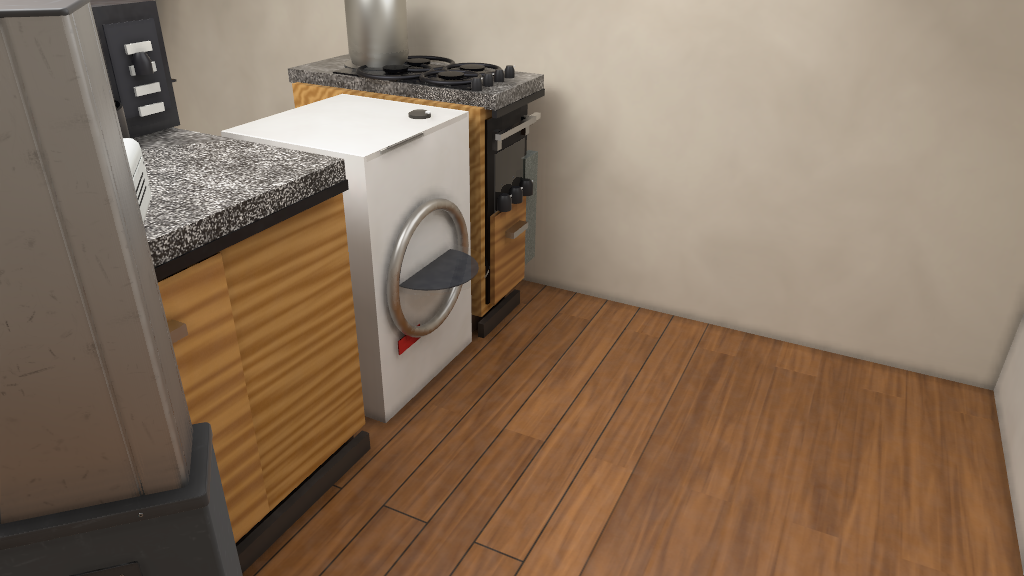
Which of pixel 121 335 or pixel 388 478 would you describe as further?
pixel 388 478

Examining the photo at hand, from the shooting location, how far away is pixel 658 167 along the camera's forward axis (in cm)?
268.1

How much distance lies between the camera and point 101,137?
56.3 centimetres

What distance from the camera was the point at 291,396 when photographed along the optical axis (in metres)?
1.788

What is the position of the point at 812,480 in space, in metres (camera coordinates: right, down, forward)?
(0.857, 0.549, 2.067)

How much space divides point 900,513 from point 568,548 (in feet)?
3.006

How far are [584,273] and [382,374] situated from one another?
1123 millimetres

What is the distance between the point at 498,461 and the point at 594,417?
370 millimetres

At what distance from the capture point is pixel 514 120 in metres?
2.556

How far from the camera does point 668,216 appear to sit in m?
2.742

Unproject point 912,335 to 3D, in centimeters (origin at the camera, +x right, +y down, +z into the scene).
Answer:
(139.2, 16.5, 251.9)

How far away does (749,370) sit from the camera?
256.1 centimetres

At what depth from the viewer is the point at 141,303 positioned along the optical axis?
0.626 m

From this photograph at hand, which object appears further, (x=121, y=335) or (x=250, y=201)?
(x=250, y=201)

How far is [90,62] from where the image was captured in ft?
1.846

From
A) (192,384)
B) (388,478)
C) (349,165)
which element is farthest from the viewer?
(388,478)

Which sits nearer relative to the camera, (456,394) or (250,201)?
(250,201)

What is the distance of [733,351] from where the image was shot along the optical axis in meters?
2.671

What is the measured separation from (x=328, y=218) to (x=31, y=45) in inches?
49.42

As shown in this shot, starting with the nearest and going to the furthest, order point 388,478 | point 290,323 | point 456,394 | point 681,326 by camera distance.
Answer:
point 290,323 < point 388,478 < point 456,394 < point 681,326

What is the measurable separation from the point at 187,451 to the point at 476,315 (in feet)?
6.460

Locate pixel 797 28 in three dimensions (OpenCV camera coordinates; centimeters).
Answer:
(90.2, -81.9, 228.8)

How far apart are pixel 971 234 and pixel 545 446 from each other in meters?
1.513
